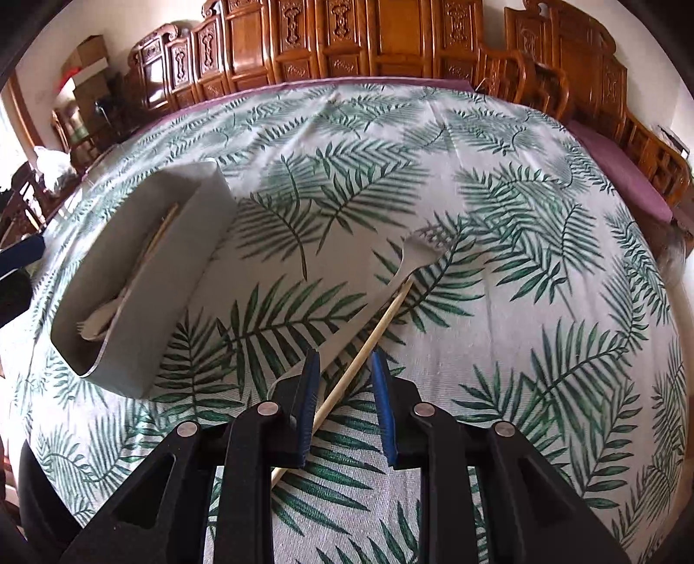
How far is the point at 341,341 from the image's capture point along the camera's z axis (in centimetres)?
15.8

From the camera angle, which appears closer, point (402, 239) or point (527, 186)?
point (402, 239)

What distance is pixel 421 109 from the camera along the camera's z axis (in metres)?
0.34

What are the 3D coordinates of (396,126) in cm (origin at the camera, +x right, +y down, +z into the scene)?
(6.9, -22.5, 30.5)

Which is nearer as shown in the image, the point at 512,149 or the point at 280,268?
the point at 280,268

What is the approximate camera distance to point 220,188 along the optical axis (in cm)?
19.8

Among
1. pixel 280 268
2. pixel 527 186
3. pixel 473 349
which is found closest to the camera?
pixel 473 349

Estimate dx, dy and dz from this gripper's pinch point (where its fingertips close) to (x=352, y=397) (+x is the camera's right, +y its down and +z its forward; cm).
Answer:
(0.3, 2.1, 1.1)

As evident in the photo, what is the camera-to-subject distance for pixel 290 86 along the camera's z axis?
84.7 centimetres

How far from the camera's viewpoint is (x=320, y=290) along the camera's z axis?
0.18m

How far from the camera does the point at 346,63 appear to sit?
0.83 m

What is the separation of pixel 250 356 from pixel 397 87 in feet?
1.79

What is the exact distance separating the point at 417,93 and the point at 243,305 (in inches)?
19.23

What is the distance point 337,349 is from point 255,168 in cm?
23.7

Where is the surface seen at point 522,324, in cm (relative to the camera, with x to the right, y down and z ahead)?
(11.9, 2.1, 15.0)

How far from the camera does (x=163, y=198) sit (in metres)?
0.24

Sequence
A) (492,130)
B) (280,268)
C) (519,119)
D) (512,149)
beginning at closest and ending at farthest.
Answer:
(280,268), (512,149), (492,130), (519,119)

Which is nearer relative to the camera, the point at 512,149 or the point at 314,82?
the point at 512,149

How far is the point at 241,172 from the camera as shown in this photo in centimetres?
27.4

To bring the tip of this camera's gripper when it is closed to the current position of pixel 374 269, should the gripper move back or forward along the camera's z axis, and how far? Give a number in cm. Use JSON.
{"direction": "forward", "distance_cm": 5.4}

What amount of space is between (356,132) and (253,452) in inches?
13.68

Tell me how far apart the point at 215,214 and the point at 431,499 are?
0.23 metres

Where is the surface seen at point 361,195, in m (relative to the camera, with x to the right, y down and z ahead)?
(0.014, -0.086, 0.227)

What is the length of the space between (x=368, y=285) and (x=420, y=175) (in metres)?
0.14

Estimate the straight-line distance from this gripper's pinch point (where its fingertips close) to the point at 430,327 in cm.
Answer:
6.0

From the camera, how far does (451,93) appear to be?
1.279ft

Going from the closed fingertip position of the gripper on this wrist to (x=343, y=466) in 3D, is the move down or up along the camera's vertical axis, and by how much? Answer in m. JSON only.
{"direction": "down", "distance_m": 0.055}
